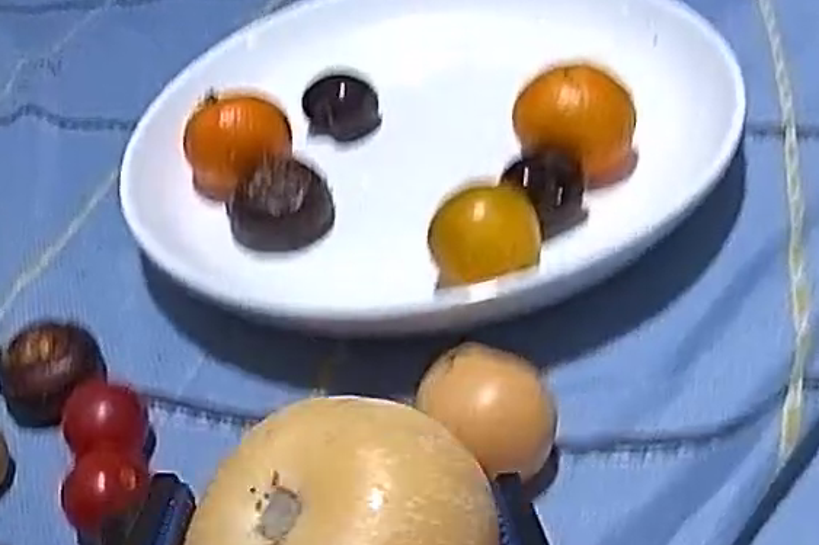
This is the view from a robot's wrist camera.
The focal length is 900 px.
Question: Do you know how wide the dark fruit at (x=281, y=204) is?
Answer: 41 millimetres

Question: Can you measure the dark fruit at (x=281, y=204) to the white plate at (x=451, y=39)?
Answer: 159 millimetres

